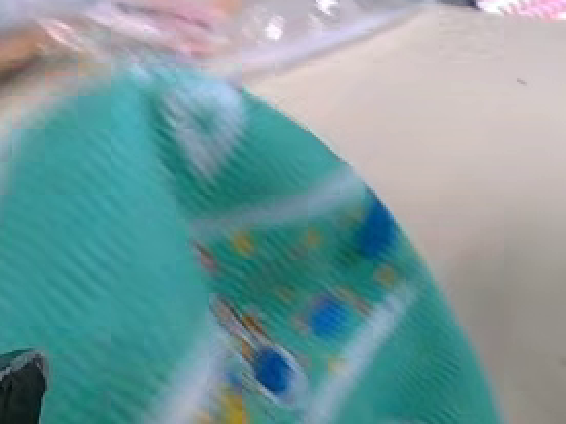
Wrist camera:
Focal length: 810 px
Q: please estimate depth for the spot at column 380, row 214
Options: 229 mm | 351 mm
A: 229 mm
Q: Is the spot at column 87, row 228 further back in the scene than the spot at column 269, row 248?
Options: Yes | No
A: No
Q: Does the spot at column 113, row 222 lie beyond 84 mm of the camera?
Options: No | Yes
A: Yes
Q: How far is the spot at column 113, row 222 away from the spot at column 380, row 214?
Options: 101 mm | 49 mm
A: 101 mm
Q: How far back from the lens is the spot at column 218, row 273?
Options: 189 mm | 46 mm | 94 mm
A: 189 mm
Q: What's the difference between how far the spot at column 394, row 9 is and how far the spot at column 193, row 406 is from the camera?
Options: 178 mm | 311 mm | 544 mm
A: 544 mm
